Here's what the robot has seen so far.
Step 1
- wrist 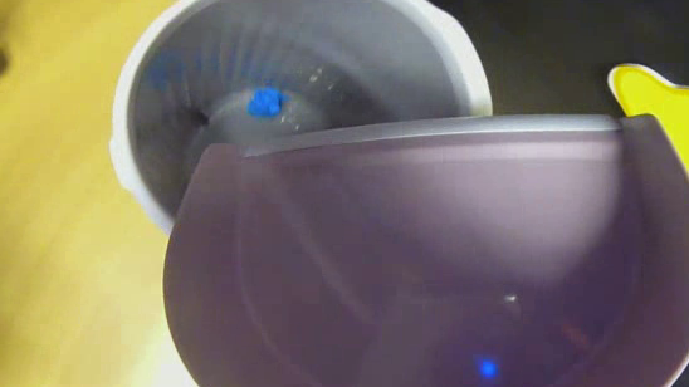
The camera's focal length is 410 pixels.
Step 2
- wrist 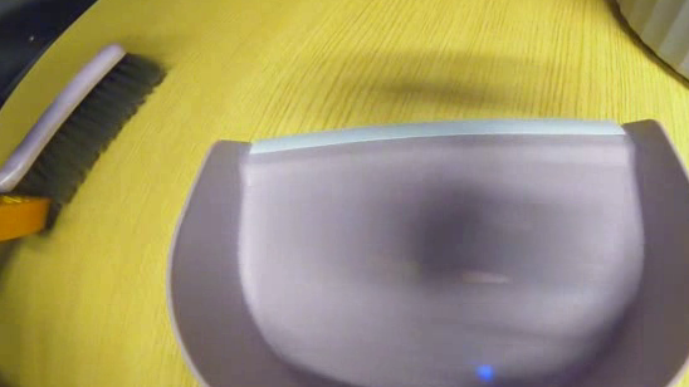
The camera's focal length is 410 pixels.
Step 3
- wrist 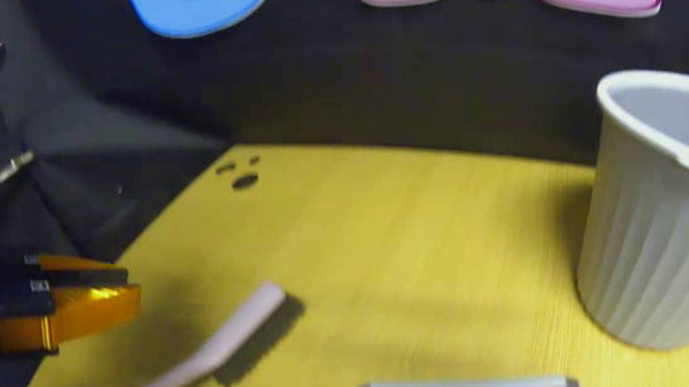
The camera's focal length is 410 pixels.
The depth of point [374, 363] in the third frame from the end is 15.2 cm.
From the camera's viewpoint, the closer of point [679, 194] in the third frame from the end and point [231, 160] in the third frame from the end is point [679, 194] in the third frame from the end.
